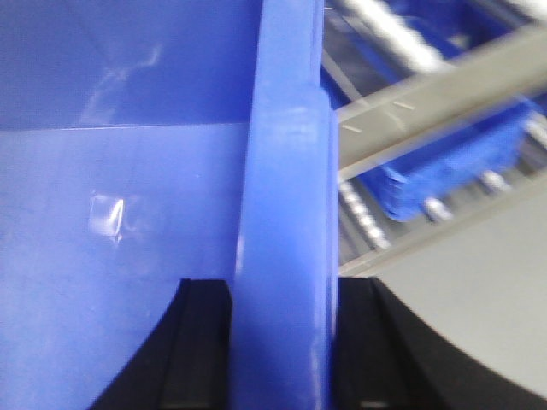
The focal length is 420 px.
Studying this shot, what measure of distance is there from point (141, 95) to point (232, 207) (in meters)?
0.099

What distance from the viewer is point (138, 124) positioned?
316mm

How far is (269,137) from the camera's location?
0.111 metres

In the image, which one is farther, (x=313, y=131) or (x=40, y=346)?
(x=40, y=346)

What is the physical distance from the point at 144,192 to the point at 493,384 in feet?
0.868

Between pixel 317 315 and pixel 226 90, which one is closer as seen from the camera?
pixel 317 315

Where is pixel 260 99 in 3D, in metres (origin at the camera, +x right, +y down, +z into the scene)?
(-0.003, -0.025, 0.116)

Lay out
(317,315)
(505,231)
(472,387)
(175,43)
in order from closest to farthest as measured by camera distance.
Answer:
1. (472,387)
2. (317,315)
3. (175,43)
4. (505,231)

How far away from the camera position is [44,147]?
1.048 ft

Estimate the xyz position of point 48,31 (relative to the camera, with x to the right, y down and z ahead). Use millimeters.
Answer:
(-124, -89, 234)

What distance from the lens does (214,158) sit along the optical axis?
0.980 feet

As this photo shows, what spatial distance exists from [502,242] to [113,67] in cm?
101.7

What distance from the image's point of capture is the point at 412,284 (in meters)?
1.021

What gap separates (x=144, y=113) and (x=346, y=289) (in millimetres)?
247

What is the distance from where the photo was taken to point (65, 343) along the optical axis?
0.260 meters

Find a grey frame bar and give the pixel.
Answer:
(427, 112)

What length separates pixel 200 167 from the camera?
298 mm

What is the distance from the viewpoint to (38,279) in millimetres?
281
